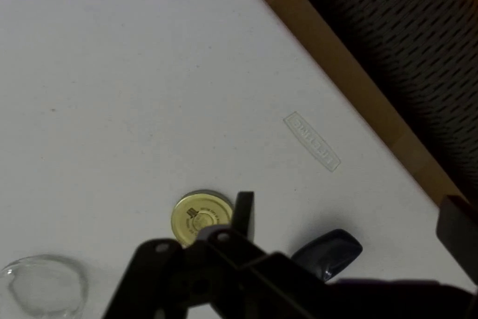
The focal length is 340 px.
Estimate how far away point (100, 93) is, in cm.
32.1
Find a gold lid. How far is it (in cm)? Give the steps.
Location: (203, 209)
Opposite edges: (172, 228), (226, 198)
Apparent size = sqrt((226 - 172)^2 + (228 - 198)^2) = 62 px
Actual size: about 6.6 cm
Depth = focal length * actual size / apparent size = 340 * 6.6 / 62 = 36.2 cm
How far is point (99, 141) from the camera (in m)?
0.33
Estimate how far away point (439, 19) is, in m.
0.39
